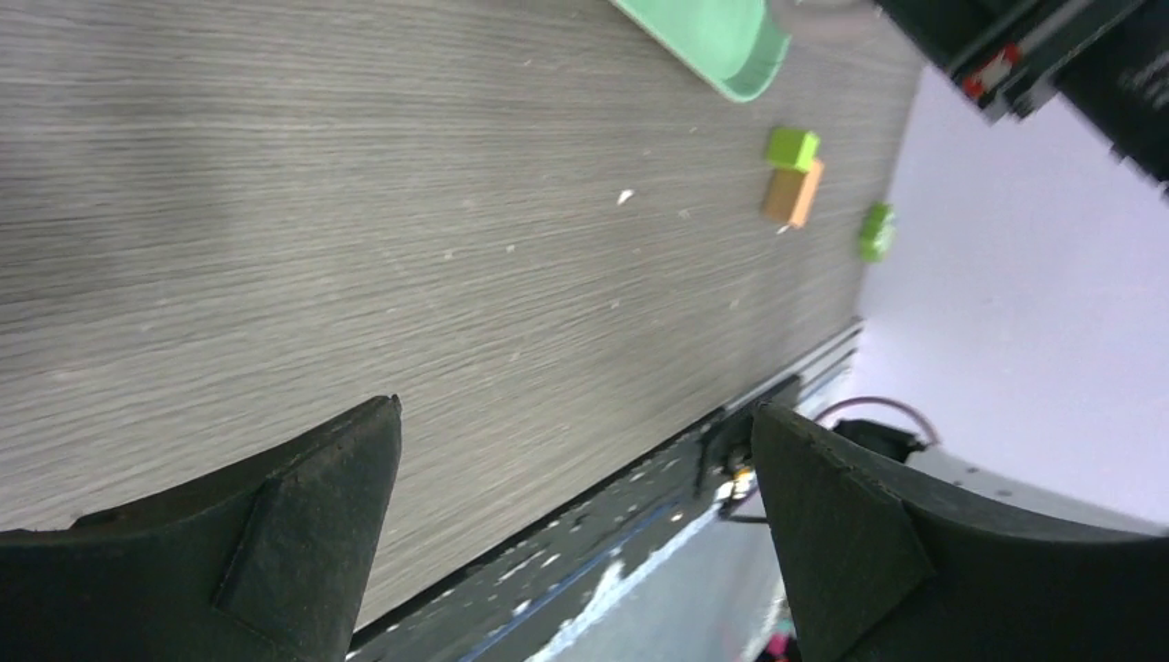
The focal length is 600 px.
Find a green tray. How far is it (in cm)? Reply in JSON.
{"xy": [724, 37], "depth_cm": 33.9}
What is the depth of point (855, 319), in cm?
77.0
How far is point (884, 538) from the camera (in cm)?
8.2
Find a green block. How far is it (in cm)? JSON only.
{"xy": [793, 145], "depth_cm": 42.0}
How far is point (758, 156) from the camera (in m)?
0.425
